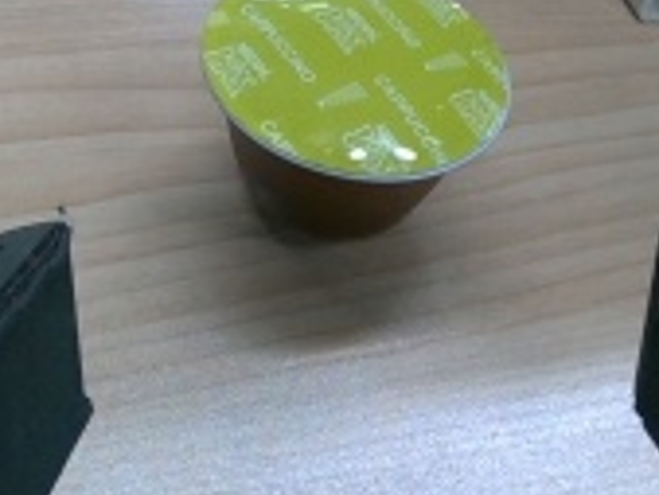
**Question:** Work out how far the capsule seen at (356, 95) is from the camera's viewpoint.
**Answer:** ~14.1 centimetres

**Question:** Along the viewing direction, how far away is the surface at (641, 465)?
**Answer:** ~15.0 centimetres

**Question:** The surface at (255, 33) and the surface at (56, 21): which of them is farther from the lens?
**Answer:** the surface at (56, 21)

